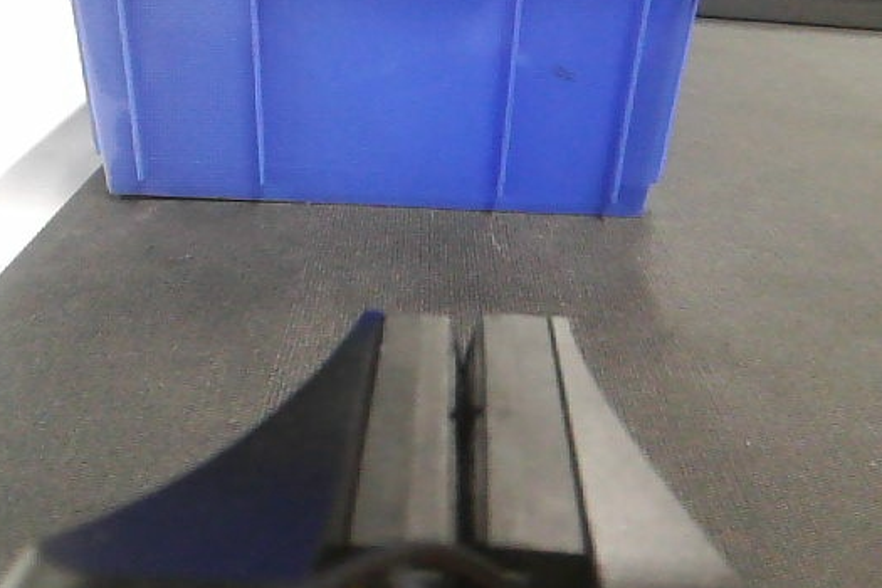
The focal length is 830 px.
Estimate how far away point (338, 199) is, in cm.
47.6
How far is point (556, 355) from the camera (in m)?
0.105
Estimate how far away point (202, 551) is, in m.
0.065
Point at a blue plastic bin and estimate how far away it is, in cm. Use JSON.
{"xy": [382, 61], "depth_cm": 43.9}
